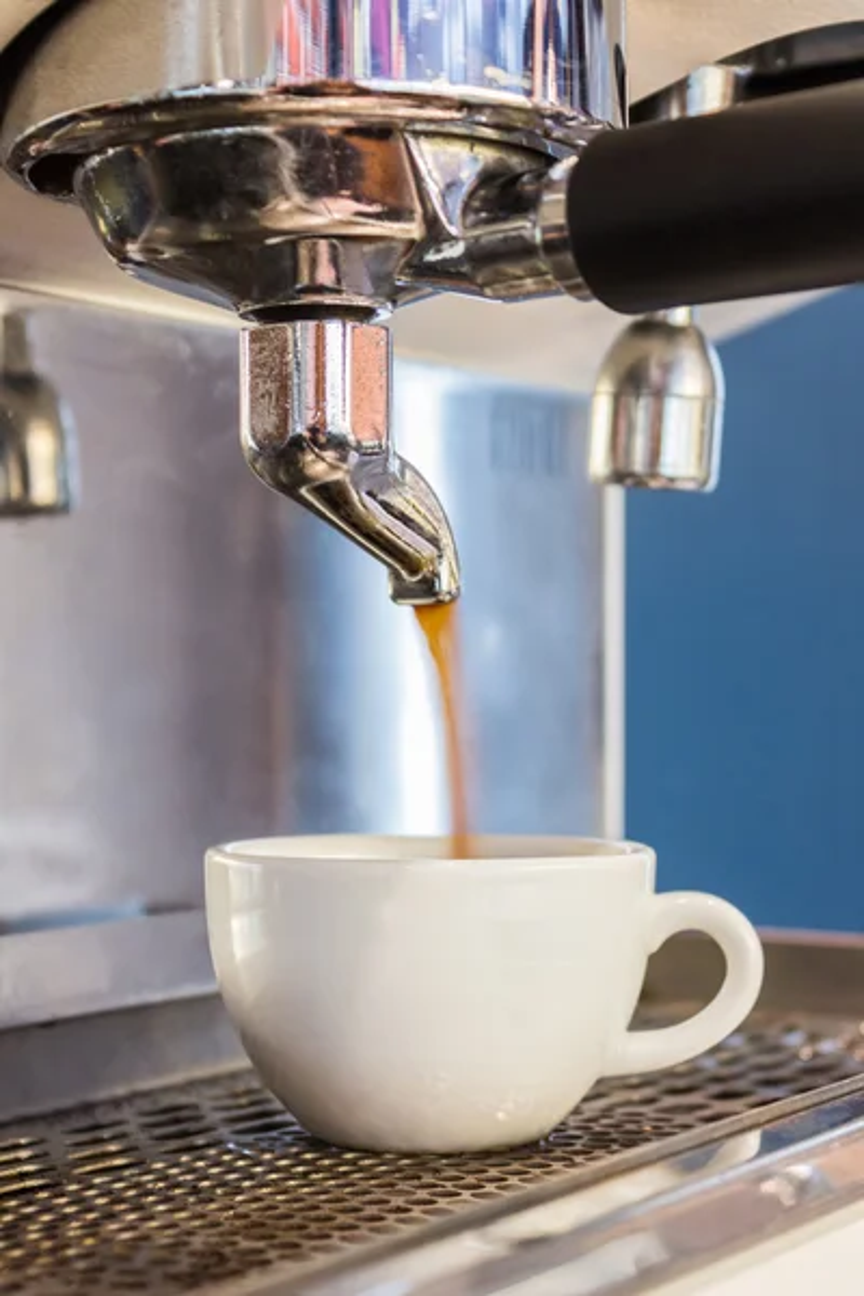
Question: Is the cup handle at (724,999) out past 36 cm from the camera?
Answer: yes

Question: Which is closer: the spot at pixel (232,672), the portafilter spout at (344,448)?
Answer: the portafilter spout at (344,448)

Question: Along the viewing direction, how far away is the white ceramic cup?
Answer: 55.0 cm

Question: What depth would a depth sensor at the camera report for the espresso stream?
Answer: 57.7 cm

